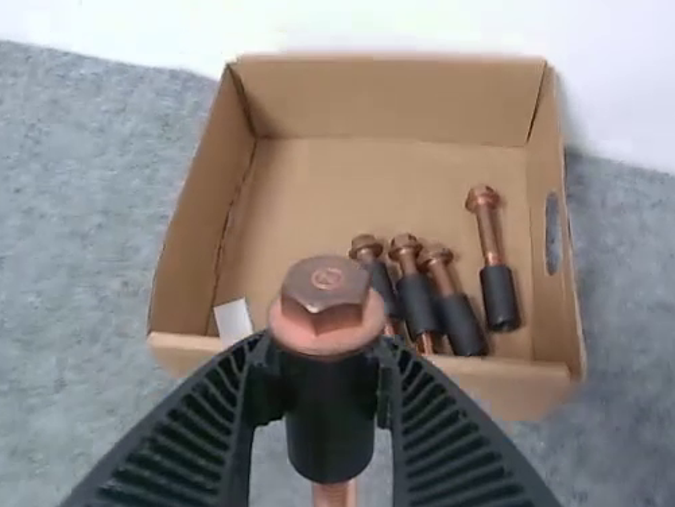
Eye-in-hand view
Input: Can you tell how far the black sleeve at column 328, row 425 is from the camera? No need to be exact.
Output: 12 centimetres
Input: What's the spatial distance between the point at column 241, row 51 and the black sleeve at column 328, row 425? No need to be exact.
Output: 35 centimetres
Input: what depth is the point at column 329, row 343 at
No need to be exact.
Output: 11 centimetres
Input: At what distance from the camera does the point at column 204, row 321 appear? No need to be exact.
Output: 34 centimetres
